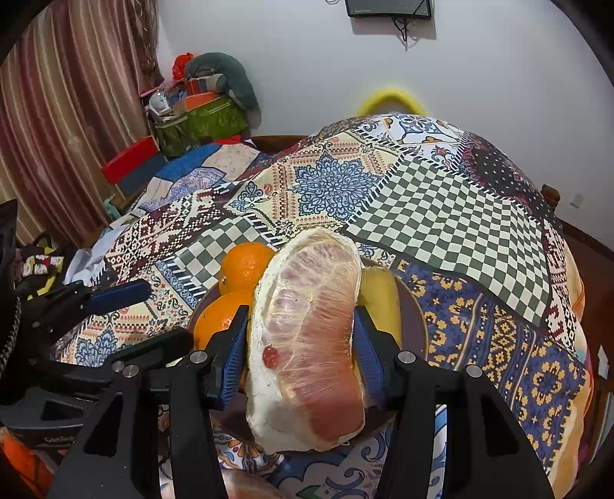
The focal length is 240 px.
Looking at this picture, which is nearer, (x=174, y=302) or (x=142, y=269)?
(x=174, y=302)

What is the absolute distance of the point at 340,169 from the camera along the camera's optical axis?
0.35 m

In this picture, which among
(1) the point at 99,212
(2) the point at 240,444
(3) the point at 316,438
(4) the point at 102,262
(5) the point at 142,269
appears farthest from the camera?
(1) the point at 99,212

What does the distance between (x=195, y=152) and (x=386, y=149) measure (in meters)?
0.84

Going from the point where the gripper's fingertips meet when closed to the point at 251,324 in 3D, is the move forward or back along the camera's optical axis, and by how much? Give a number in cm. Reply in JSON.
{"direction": "back", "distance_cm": 3.0}

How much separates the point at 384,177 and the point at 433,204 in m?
0.08

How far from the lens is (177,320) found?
0.671ft

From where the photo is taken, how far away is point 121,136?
3.813 feet

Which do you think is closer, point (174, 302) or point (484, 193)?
point (174, 302)

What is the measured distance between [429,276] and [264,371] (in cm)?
18.5

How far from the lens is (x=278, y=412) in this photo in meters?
0.08

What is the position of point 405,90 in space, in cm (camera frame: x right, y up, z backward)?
(52.6, 81.9, -89.4)

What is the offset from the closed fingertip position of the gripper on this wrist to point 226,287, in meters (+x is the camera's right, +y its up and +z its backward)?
(-0.060, 0.010, -0.053)

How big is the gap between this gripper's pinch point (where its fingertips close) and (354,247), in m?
0.05

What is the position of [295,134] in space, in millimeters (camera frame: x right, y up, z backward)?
(-28, 791, -1430)

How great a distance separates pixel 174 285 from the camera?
23.2 cm

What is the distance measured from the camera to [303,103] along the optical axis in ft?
4.01

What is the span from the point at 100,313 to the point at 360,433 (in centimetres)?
19.6

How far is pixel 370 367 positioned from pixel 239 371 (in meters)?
0.05

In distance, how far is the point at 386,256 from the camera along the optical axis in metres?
0.24

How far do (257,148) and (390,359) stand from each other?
929 mm

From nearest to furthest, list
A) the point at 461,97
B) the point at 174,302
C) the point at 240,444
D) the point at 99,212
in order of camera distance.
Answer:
the point at 240,444
the point at 174,302
the point at 461,97
the point at 99,212

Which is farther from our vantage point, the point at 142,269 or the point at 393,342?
the point at 142,269

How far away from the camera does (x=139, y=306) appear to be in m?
0.21

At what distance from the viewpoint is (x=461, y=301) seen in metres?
0.18

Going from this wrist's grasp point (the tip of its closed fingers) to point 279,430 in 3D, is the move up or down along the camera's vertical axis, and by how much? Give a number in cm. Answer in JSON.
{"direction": "down", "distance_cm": 3.6}

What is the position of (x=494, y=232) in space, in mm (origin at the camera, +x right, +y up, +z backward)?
(241, 27, -220)
